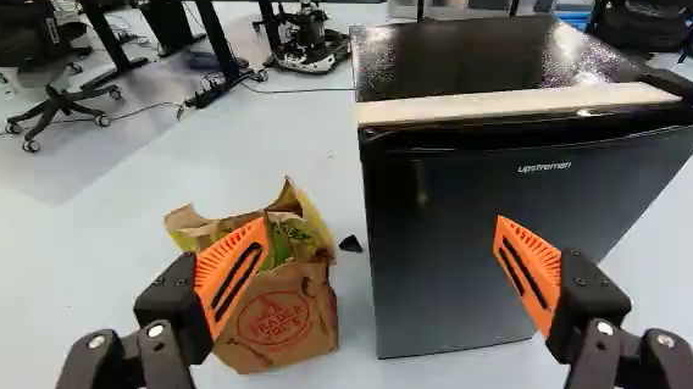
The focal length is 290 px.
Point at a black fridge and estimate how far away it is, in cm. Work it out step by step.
Location: (445, 235)
Opposite edges: (364, 193), (683, 165)
Size in pixels = sqrt((683 - 364)**2 + (193 - 165)**2) = 320 px
Real size ~ 43.5 cm
Depth = focal length * real size / size in pixels = 290 * 43.5 / 320 = 39.4 cm
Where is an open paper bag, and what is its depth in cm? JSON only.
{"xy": [281, 318], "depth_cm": 73.1}
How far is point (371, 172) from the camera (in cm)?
33.8
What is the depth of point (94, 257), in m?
1.067
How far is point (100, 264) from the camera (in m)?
1.047
